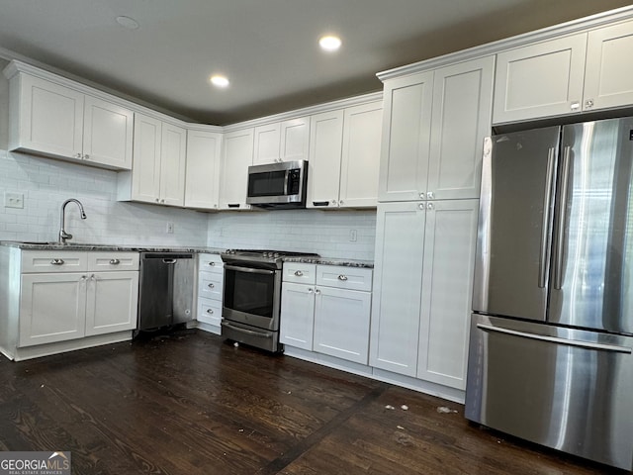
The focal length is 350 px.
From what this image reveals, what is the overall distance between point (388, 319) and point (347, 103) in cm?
190

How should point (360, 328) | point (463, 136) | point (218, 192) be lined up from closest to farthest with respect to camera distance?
1. point (463, 136)
2. point (360, 328)
3. point (218, 192)

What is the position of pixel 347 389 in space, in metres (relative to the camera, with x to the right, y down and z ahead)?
(0.22, 1.09, 2.47)

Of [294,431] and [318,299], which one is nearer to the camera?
[294,431]

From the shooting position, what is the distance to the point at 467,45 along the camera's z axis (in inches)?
101

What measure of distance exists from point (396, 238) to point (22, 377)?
277cm

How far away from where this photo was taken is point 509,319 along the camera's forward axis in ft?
6.37

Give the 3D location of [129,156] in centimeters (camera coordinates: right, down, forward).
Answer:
(-189, -81, 349)

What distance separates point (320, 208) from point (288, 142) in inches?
30.9

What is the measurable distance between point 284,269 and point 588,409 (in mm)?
2238

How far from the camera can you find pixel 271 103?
3809 mm

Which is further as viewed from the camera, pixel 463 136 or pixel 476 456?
pixel 463 136

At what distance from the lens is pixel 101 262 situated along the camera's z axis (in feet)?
10.0

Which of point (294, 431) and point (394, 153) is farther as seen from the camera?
point (394, 153)

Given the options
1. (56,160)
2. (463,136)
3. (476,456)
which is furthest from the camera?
(56,160)

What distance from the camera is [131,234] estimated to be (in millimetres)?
3832

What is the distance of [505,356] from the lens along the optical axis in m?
1.93

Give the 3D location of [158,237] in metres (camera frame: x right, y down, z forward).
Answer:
(-1.87, -0.01, 4.09)

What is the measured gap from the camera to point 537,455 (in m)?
1.80

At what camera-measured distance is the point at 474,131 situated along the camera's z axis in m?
2.24

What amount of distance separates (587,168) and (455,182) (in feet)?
2.34

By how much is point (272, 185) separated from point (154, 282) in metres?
1.53

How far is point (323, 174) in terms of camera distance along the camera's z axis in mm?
3246
